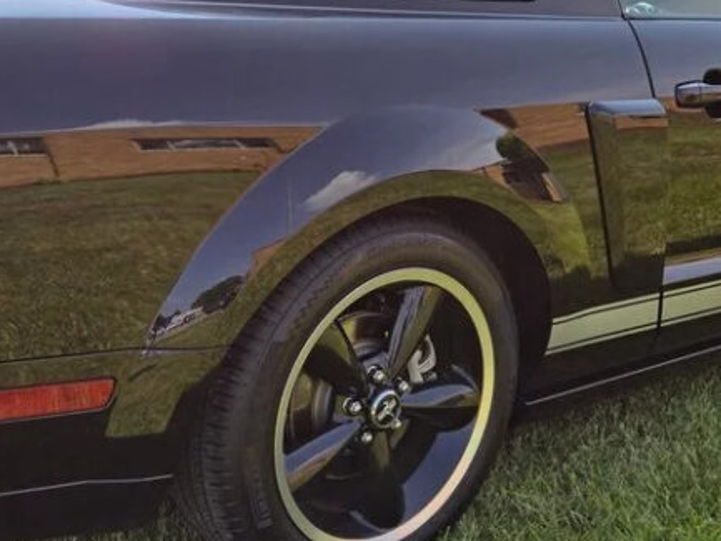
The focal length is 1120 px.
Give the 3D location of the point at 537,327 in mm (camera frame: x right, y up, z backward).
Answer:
(363, -118, -2341)

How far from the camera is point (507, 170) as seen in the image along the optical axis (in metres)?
2.13

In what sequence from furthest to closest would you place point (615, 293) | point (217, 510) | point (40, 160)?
point (615, 293)
point (217, 510)
point (40, 160)

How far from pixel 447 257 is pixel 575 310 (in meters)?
0.40

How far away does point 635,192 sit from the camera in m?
2.37

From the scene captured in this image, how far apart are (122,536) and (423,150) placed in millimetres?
998

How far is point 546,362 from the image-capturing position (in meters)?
2.38

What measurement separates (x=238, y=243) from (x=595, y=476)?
3.80 feet

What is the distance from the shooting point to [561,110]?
2.22 meters

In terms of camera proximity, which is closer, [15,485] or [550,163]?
[15,485]

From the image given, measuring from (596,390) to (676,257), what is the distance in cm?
34

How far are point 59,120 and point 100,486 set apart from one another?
0.60 m

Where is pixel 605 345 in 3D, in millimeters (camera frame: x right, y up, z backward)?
(531, -164, -2473)

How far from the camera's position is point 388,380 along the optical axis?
213cm

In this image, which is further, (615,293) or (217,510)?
(615,293)

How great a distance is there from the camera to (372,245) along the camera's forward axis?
1.98 metres

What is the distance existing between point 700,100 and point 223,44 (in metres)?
1.17

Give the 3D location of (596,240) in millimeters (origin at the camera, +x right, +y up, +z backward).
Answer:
(480, 61, -2318)

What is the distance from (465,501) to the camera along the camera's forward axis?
7.48 feet

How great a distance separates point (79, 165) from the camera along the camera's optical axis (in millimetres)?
1618

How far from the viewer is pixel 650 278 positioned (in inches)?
97.2

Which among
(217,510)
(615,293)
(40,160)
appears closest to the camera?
(40,160)

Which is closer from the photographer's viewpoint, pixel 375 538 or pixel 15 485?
pixel 15 485
